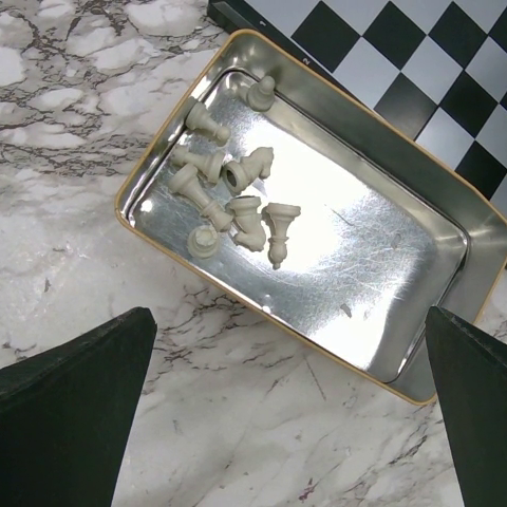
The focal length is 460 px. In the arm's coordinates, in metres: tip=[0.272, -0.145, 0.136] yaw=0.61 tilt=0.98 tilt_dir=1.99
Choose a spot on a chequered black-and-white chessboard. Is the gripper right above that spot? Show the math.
Chequered black-and-white chessboard: at (466, 68)
Going straight down, the gripper lands at: (240, 308)
Error right in the picture ≈ 0.140 m
Error up in the picture ≈ 0.153 m
Picture right, in the arm's axes = (cos(yaw), sin(yaw)) = (cos(0.61), sin(0.61)) = (0.820, 0.573)
Picture up, in the arm's axes = (-sin(yaw), cos(yaw)) = (-0.573, 0.820)
Move = error right × picture right + error up × picture up = 0.140 × (0.820, 0.573) + 0.153 × (-0.573, 0.820) = (0.027, 0.206) m
Target = tip + move = (0.272, -0.145) + (0.027, 0.206) = (0.299, 0.061) m
Length of the move = √(0.027² + 0.206²) = 0.208 m
Lined up (within 0.02 m)? 0.208 ≥ 0.02, so no
